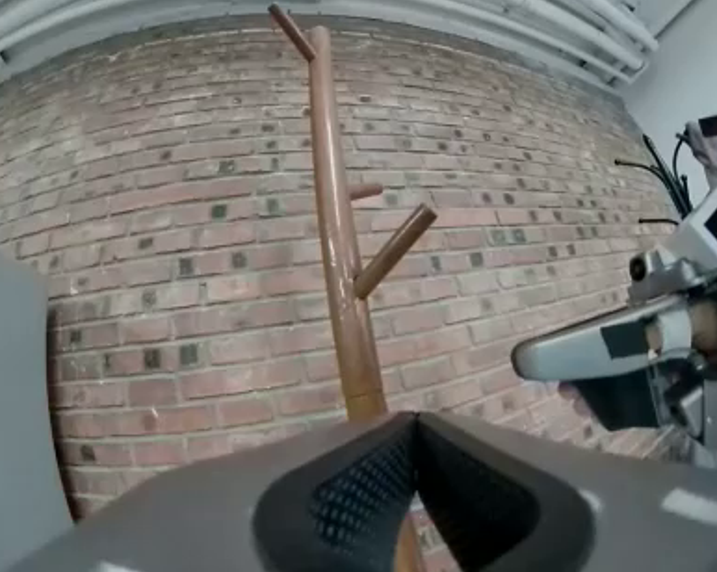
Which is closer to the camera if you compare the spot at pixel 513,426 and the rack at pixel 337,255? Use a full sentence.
Between the rack at pixel 337,255 and the spot at pixel 513,426, the nearer to the camera turns out to be the rack at pixel 337,255.

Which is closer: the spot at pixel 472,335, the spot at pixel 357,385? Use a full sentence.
In the comparison between the spot at pixel 472,335 and the spot at pixel 357,385, the closer to the camera is the spot at pixel 357,385.

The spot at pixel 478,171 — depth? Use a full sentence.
The camera sees the spot at pixel 478,171 at a depth of 28.2 inches.

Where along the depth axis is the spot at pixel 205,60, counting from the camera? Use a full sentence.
Relative to the camera, the spot at pixel 205,60 sits at a depth of 28.2 inches.

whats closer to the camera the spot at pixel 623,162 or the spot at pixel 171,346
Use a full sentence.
In this photo, of the spot at pixel 623,162 and the spot at pixel 171,346, the one closer to the camera is the spot at pixel 171,346.

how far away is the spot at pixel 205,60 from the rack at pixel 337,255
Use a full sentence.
The rack at pixel 337,255 and the spot at pixel 205,60 are 38.0 inches apart.

